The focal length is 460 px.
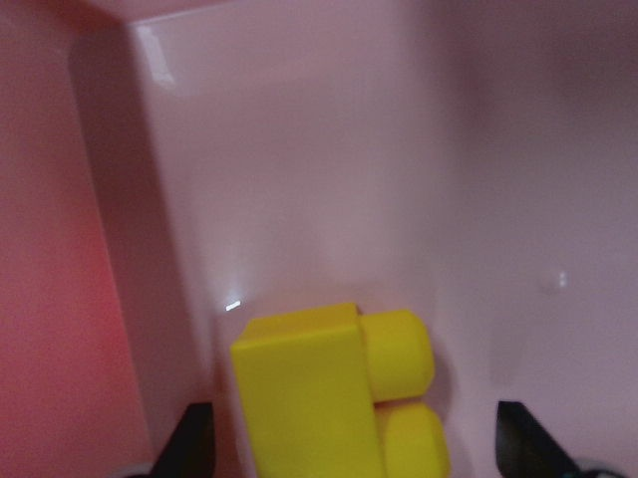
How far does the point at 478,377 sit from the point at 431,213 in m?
0.067

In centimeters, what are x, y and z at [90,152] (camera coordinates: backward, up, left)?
(-17.4, 3.2, 8.8)

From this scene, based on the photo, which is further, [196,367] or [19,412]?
[196,367]

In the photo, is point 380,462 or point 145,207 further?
point 145,207

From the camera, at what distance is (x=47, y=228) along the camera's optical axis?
0.507 feet

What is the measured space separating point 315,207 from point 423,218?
41 mm

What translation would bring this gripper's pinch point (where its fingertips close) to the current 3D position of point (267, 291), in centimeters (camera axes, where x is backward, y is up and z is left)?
(-1.6, 3.8, 3.3)

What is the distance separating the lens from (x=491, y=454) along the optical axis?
0.593 feet

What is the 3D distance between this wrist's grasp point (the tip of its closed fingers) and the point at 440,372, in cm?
3.8

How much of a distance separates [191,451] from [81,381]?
60mm

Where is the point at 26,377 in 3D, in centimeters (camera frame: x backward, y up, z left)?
(-13.8, -4.2, 8.9)

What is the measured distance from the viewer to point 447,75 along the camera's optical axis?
0.168m

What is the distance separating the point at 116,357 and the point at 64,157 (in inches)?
2.97

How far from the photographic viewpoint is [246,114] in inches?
6.78

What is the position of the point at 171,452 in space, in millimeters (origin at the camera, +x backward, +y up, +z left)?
(-115, -54, 38)

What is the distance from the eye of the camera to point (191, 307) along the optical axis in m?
0.178

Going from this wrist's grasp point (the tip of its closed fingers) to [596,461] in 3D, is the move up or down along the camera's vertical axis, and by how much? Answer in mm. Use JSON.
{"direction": "down", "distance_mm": 29}

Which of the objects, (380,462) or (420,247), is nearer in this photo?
(380,462)

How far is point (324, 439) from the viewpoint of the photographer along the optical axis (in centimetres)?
14.6

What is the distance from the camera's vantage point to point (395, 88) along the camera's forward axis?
0.169 meters

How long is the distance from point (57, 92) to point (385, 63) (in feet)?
0.392

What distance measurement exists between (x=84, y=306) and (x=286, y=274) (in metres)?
0.073

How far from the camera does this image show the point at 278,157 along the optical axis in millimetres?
173

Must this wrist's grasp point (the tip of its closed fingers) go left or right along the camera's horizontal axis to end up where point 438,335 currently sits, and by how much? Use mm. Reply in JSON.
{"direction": "right", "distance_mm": 32}

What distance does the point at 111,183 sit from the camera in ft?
0.573
